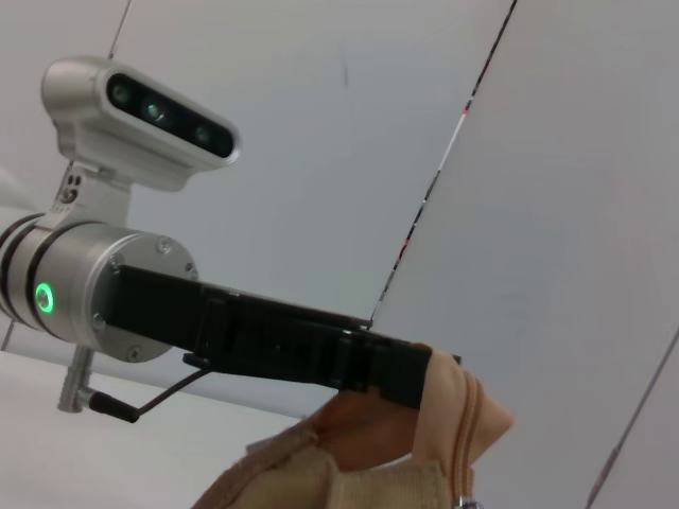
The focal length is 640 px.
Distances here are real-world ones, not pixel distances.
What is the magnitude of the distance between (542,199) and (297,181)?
0.935ft

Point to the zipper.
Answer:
[468, 440]

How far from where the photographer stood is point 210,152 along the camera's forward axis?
0.334 meters

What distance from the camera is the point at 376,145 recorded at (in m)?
0.784

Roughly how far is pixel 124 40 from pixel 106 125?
0.409 metres

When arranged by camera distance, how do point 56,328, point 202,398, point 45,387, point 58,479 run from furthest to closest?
point 202,398
point 45,387
point 58,479
point 56,328

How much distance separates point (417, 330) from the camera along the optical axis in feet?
2.617

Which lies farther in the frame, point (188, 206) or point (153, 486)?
point (188, 206)

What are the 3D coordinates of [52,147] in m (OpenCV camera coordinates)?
(-0.303, -0.112, 0.667)

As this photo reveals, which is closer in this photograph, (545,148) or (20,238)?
(20,238)

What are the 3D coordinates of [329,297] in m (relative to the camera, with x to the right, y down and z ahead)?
(-0.022, 0.053, 0.825)

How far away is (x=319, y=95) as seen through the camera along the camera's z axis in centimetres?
74.4

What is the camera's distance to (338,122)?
76.0 cm

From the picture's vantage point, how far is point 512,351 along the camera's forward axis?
762mm

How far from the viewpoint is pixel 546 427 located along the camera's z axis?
740 mm

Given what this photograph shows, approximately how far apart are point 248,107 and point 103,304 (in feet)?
1.546

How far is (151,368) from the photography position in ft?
2.542

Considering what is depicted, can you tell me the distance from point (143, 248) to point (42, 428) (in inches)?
14.68
